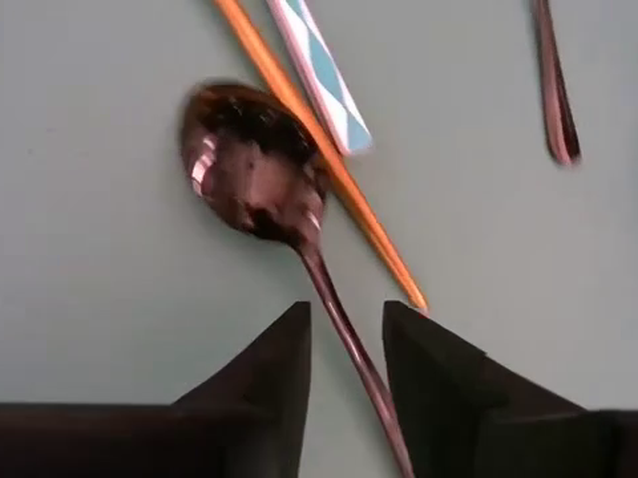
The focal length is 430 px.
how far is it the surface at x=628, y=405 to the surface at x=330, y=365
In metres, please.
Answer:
approx 0.141 metres
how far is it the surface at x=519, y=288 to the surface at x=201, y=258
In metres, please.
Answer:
approx 0.119 metres
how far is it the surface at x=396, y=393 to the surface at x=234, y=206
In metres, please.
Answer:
approx 0.063 metres
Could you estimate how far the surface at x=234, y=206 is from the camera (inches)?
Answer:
Close to 4.6 inches.
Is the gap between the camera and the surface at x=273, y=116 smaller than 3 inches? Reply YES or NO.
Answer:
NO.
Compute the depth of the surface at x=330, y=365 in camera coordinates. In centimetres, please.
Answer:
It's roughly 13.1 centimetres from the lens.
